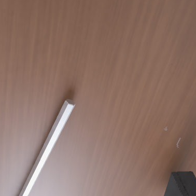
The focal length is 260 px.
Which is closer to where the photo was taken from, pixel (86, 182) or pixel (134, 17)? pixel (134, 17)
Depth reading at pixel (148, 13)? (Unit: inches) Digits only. 3.1
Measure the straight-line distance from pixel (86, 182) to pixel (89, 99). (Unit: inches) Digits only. 1.6
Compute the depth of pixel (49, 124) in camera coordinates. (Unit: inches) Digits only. 3.7
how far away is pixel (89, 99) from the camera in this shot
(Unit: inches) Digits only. 3.5
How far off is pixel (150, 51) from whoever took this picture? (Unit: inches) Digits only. 3.3
